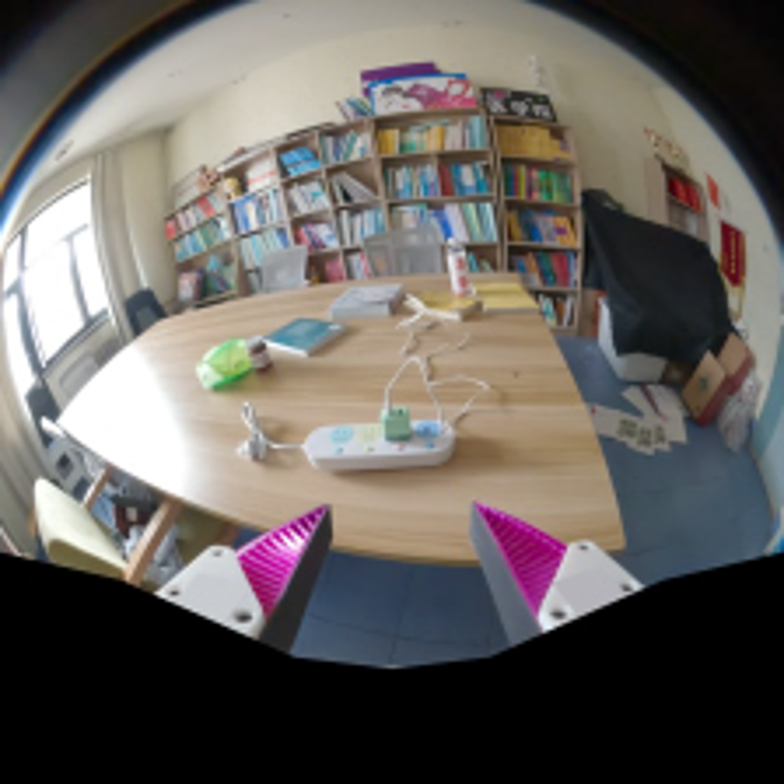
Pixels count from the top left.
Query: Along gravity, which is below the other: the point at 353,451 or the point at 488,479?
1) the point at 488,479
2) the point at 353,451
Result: 1
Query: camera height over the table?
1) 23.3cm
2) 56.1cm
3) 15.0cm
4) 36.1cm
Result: 4
